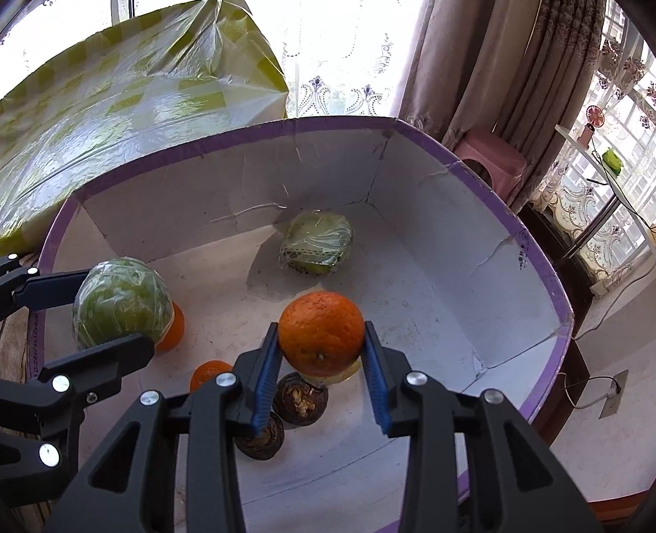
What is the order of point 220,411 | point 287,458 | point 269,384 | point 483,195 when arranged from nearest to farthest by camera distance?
point 220,411
point 269,384
point 287,458
point 483,195

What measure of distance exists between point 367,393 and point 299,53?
3.083 ft

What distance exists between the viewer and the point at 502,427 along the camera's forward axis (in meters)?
0.051

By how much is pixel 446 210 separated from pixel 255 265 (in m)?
0.186

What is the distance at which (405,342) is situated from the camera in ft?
0.719

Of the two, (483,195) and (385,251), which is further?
(385,251)

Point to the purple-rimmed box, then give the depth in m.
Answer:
(541, 275), 0.147 m

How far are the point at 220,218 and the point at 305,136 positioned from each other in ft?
0.364

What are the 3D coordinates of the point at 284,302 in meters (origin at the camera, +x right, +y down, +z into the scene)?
(-0.038, 0.032, 0.227)

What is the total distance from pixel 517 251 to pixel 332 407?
0.189 metres

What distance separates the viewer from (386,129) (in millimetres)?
226

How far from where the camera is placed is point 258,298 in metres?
0.226

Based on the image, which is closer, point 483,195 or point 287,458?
point 287,458

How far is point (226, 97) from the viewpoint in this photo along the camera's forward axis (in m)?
0.223

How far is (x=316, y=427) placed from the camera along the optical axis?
0.565ft

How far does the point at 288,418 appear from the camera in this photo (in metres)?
0.160

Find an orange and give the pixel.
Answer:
[322,328]

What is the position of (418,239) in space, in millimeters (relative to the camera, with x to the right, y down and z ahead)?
(94, -28, 261)

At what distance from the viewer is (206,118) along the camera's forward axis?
19.4cm
